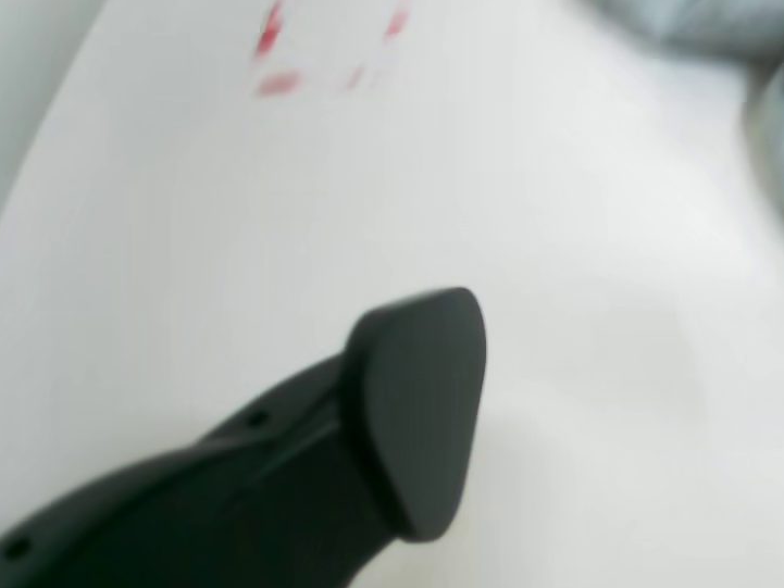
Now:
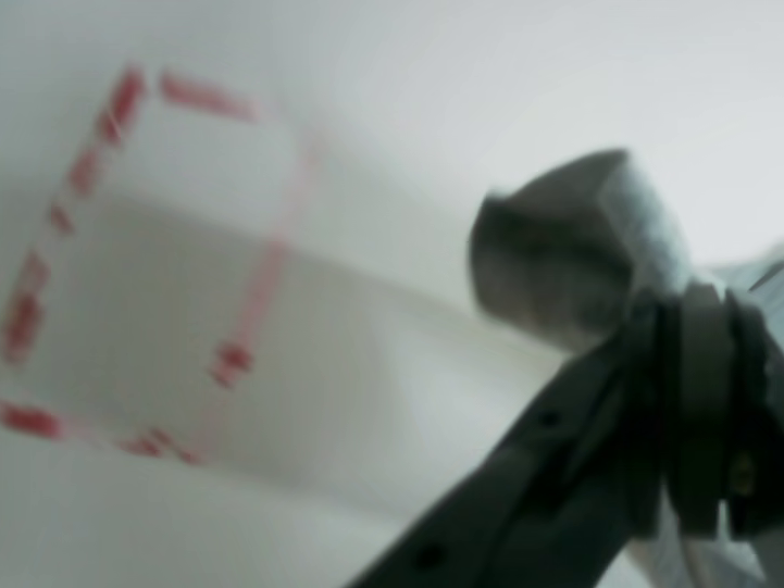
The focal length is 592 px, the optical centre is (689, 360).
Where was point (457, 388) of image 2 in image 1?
[547, 16]
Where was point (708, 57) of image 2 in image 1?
out of view
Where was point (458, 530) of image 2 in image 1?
on the gripper
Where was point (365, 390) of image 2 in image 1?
[483, 33]
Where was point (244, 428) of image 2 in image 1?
[409, 72]
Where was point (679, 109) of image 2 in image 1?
out of view
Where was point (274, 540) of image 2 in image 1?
[438, 128]
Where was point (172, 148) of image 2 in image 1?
out of view
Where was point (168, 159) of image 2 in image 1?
out of view
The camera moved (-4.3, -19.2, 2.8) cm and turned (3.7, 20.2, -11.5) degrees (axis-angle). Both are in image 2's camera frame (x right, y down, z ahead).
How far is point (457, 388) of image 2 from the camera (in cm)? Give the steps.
In image 1: (547, 16)
Lens distortion: small
Corrected for the turn = (547, 16) rotated by (-3.7, -20.2, 11.5) degrees = (389, -23)
Parallax in y = -23 − 388 = -411 px
Pixels from centre = -23 − 360 = -383 px
Depth = (focal length × move down − pixels from centre × move ahead) / parallax = (592 × (-19.2) − (-383) × 2.8) / (-411) = (-11366.4 − (-1072.4)) / (-411) = -10294 / (-411) = 25.0 cm
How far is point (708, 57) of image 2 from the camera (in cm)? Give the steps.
In image 1: out of view, so can't triangulate
Depth by eye ≈ 36.8 cm
